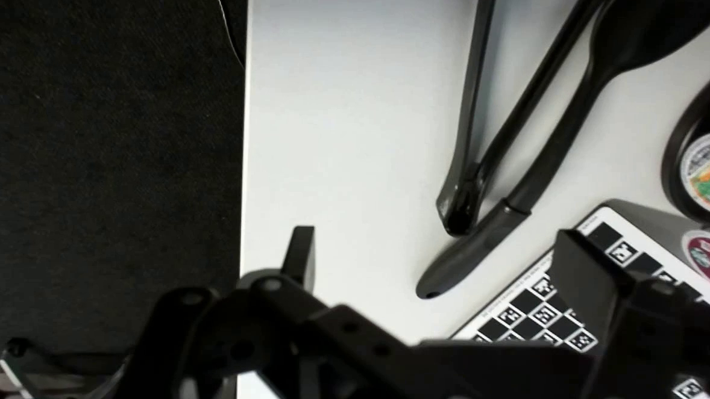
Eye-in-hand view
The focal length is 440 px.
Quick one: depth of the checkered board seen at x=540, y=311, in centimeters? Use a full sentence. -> From where the picture was taken, the checkered board seen at x=540, y=311 is about 37.3 centimeters away.
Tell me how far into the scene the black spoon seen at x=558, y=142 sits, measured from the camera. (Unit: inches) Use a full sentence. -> Measured from the camera, the black spoon seen at x=558, y=142 is 11.1 inches away.
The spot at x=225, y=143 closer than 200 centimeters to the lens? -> Yes
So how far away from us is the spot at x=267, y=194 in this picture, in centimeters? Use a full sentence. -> In this image, the depth of the spot at x=267, y=194 is roughly 30.1 centimeters.
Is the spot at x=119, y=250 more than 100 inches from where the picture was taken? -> No
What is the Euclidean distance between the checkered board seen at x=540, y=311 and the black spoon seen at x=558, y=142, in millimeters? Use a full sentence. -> Measured point to point, the checkered board seen at x=540, y=311 and the black spoon seen at x=558, y=142 are 162 millimeters apart.
